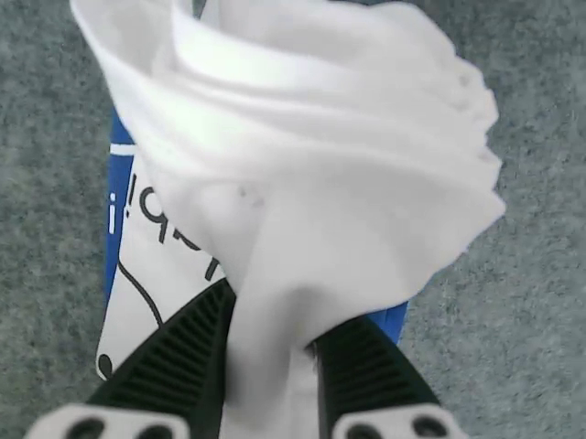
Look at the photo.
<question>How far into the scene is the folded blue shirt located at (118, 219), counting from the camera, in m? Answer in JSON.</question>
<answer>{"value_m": 0.178}</answer>
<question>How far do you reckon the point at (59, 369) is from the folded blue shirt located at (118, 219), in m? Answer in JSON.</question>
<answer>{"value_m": 0.095}</answer>
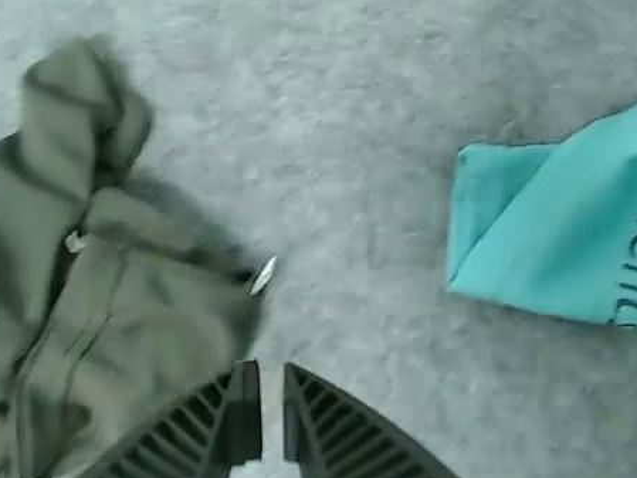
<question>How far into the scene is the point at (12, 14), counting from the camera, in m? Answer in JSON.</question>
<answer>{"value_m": 0.320}</answer>
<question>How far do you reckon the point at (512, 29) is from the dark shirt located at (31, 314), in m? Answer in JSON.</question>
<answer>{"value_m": 0.236}</answer>
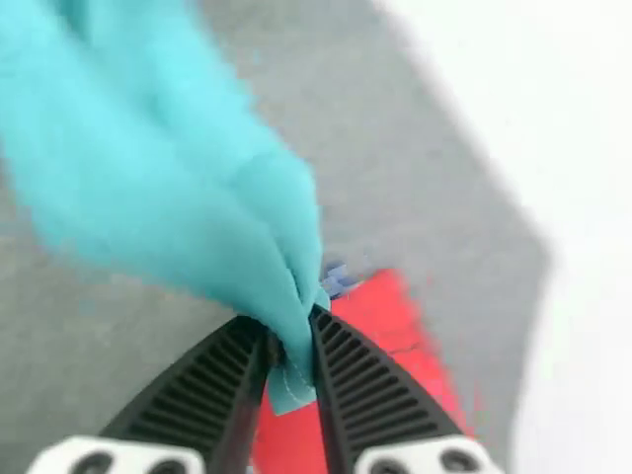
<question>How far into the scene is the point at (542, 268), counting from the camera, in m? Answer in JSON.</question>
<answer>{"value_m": 0.604}</answer>
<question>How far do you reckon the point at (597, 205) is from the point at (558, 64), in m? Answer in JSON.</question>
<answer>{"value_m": 0.193}</answer>
